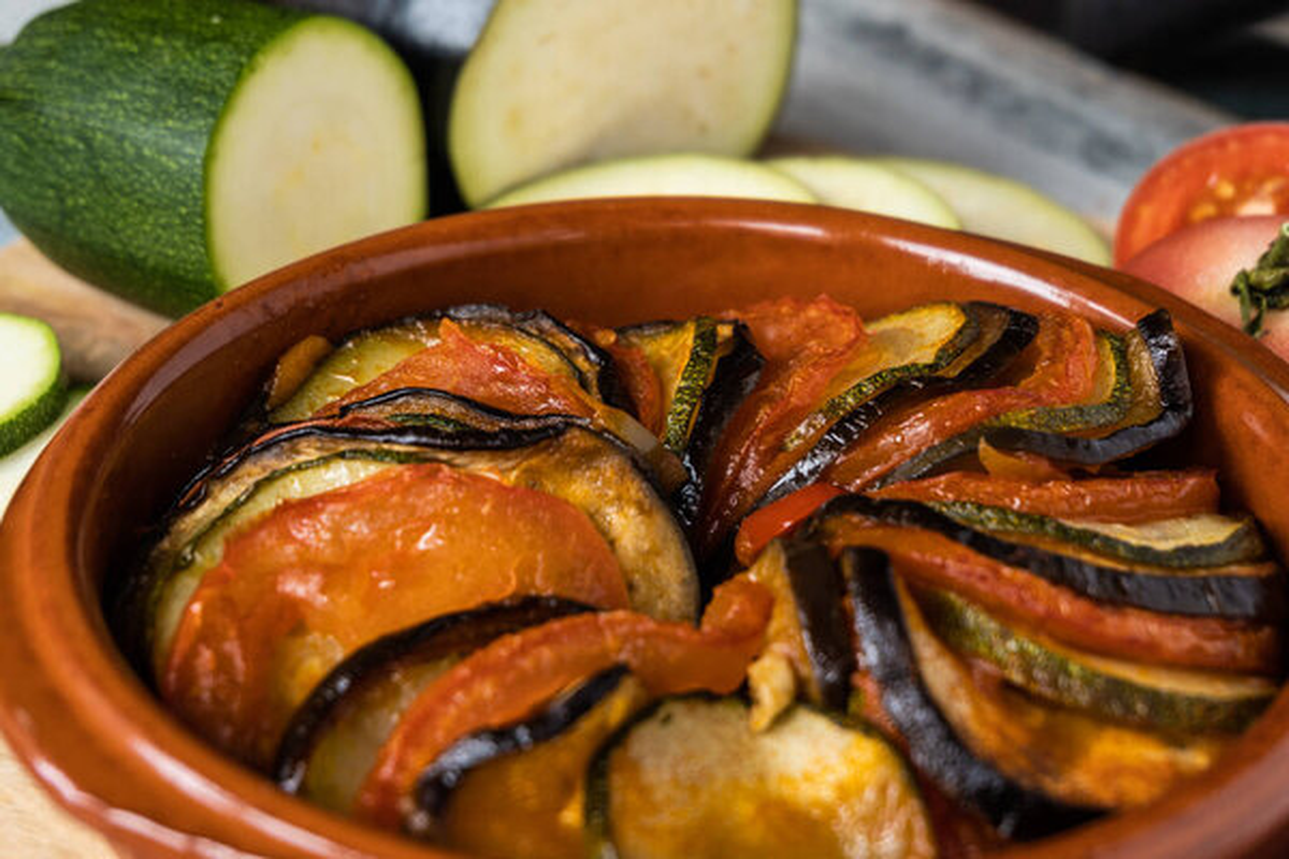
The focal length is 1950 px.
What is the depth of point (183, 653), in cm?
23.5
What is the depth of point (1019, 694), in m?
0.228
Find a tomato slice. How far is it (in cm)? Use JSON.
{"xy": [364, 589], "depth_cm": 24.0}
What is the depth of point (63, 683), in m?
0.222
